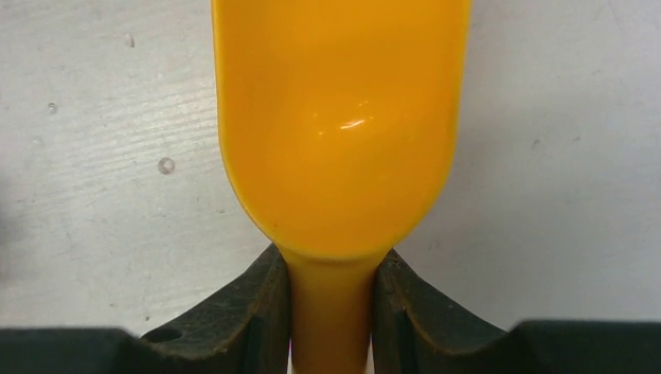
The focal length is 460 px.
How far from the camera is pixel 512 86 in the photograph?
16.3 centimetres

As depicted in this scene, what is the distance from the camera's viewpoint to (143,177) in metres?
0.170

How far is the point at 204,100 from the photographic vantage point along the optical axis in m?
0.167

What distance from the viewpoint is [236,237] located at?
0.560ft

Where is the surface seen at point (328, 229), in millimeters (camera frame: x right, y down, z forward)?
(0, 10, 113)

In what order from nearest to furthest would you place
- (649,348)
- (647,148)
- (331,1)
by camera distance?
(649,348) < (331,1) < (647,148)

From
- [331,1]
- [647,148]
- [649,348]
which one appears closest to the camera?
[649,348]

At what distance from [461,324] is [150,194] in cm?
12.9

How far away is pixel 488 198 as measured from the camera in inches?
6.56

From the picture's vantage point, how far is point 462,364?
0.041 m

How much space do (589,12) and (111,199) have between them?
185mm

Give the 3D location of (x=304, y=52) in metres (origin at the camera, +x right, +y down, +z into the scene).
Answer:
(-0.006, -0.031, 0.107)

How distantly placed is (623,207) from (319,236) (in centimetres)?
12.2

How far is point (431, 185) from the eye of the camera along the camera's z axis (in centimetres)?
11.3

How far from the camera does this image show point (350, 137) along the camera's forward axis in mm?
110

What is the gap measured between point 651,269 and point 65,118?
0.224 m

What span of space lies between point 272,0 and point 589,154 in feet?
0.414

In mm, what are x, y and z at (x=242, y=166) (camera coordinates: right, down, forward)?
(-22, -5, 116)

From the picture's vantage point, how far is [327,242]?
0.114 m

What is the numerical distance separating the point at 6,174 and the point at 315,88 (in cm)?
13.3

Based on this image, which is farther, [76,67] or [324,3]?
[76,67]

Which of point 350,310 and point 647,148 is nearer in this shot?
point 350,310

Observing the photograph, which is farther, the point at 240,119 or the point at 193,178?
the point at 193,178
